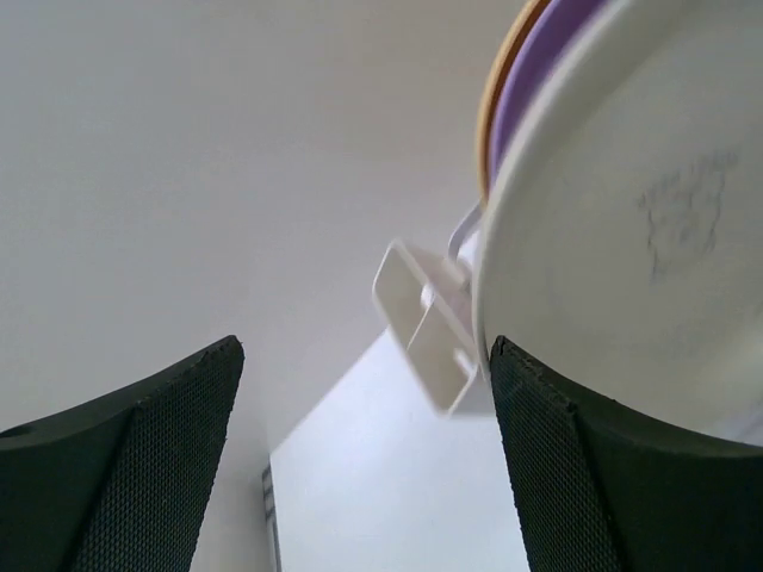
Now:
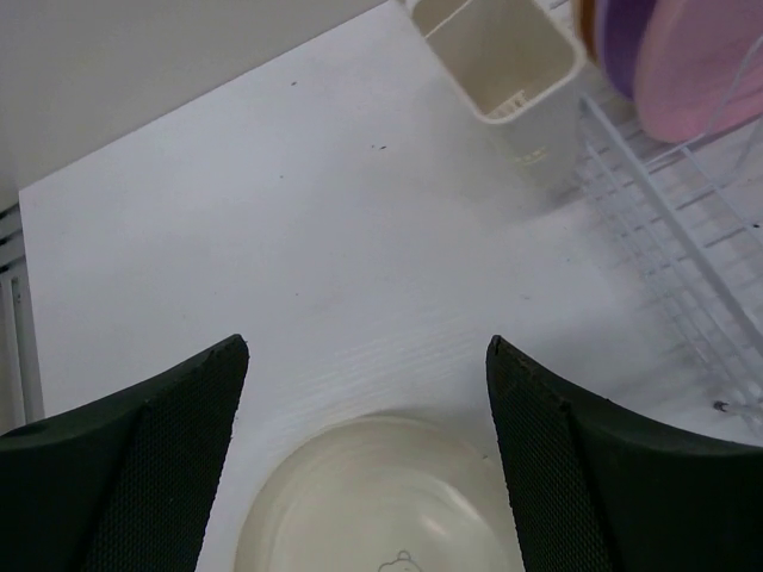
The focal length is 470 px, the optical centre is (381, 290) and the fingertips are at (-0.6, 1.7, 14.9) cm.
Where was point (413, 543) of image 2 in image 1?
out of view
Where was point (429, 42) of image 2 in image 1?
[409, 355]
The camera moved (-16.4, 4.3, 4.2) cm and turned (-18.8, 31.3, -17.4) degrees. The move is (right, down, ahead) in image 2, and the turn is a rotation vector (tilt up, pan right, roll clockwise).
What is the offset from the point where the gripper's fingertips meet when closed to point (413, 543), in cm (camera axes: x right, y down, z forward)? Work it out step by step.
Same point in image 1: out of view, so can't triangulate
Depth by eye ≈ 28.0 cm
Right of the camera ≈ 1.9 cm
Down from the camera ≈ 15.3 cm
Offset = (right, down, depth) - fingertips = (1.9, 15.3, 28.0) - (-0.6, 1.7, 14.9) = (2.5, 13.6, 13.1) cm
Would the fingertips close on that exact spot? no
